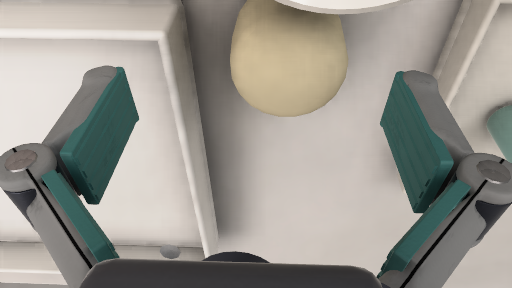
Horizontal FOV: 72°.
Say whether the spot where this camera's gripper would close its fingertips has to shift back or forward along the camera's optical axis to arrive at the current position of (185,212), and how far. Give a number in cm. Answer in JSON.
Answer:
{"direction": "forward", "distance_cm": 16.3}

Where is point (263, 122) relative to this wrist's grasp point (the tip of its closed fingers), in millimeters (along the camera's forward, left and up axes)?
(109, -4, -4)

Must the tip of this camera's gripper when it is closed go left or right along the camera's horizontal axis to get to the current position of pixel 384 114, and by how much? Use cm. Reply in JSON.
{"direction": "right", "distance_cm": 4.8}

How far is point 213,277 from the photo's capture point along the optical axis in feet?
0.117

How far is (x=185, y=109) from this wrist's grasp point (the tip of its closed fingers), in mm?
67

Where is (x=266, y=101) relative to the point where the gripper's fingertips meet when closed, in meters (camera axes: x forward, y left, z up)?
(0.030, -0.004, 0.001)

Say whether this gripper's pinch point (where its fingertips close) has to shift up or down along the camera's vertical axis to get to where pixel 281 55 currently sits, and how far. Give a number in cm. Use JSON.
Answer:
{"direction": "up", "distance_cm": 1.8}

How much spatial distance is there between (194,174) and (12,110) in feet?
0.403

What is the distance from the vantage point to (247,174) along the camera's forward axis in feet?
0.930

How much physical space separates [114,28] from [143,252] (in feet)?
0.788

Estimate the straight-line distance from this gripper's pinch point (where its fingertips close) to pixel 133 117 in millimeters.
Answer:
49

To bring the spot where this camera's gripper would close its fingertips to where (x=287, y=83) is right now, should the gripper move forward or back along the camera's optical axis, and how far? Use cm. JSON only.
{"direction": "forward", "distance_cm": 1.9}

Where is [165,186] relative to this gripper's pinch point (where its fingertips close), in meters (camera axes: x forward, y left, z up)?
(0.139, 0.071, -0.052)

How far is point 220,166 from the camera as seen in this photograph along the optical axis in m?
0.278

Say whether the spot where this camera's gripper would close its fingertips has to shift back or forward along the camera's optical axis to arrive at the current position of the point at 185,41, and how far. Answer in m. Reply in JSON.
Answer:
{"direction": "forward", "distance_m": 0.055}

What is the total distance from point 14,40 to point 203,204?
148mm

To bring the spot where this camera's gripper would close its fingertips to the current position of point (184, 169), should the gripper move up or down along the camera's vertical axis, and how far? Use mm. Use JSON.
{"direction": "down", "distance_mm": 37}

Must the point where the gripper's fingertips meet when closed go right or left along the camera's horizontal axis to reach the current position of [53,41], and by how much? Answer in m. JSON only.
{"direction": "left", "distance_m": 0.109}

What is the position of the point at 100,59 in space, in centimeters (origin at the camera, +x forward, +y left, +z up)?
(19.6, 8.6, 4.7)

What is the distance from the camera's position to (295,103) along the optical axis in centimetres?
16.5
